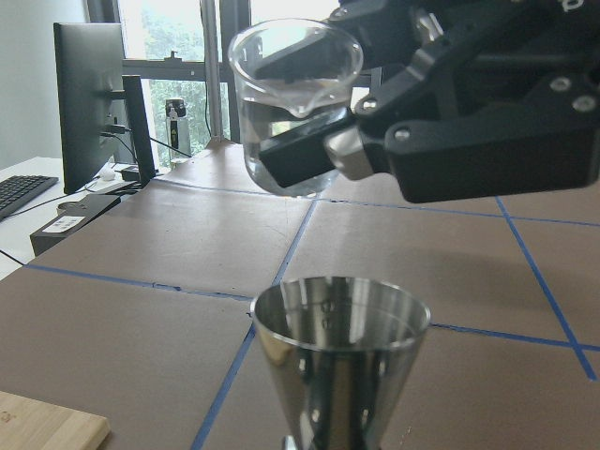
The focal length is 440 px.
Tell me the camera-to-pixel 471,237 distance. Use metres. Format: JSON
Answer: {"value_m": 0.810}
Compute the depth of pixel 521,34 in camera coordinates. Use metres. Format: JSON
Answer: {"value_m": 0.143}
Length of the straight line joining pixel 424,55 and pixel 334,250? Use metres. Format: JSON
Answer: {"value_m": 0.616}
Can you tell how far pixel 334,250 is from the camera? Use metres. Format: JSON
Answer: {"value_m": 0.756}
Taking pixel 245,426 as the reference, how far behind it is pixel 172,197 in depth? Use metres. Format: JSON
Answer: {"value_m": 0.539}
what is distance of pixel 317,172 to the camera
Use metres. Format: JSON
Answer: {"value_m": 0.169}
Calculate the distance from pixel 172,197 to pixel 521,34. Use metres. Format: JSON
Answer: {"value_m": 0.895}
